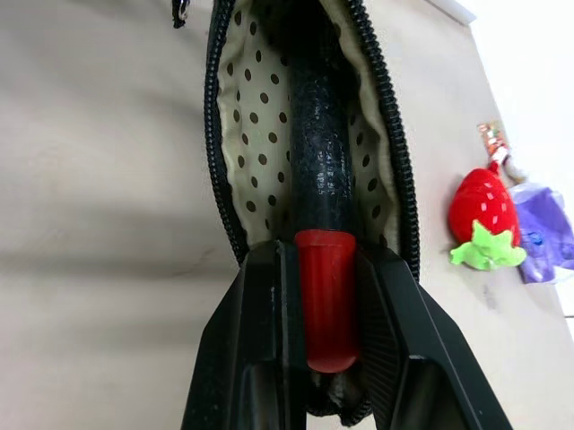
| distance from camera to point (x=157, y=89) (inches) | 8.0 |
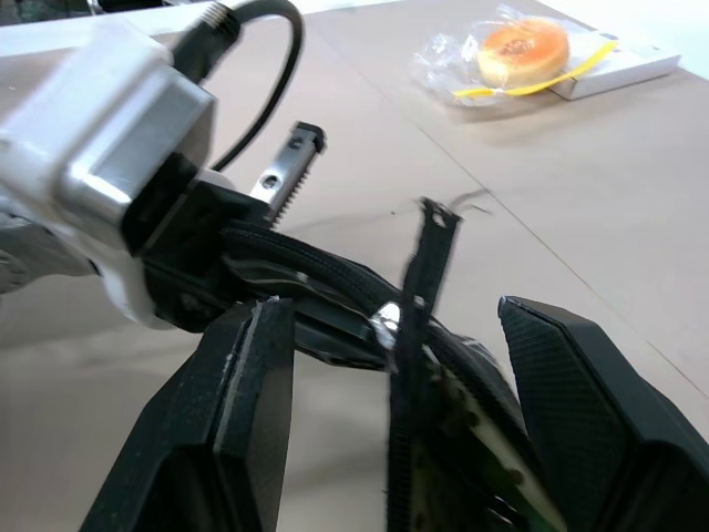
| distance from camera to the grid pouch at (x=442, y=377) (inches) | 3.5 |
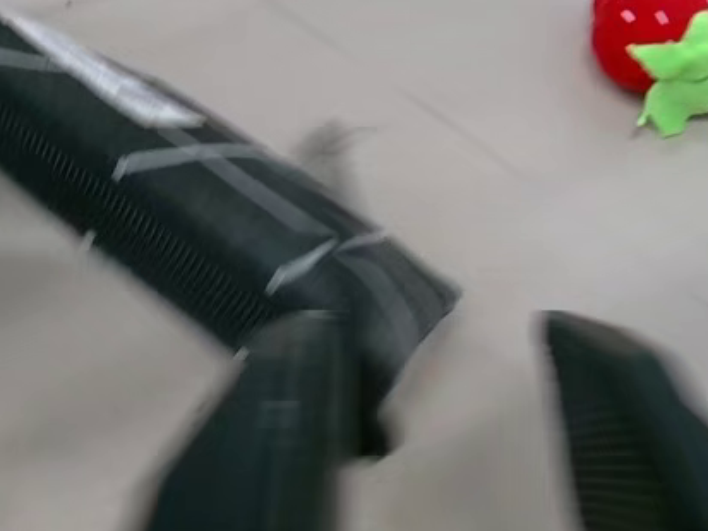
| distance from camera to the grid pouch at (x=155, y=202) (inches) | 4.8 |
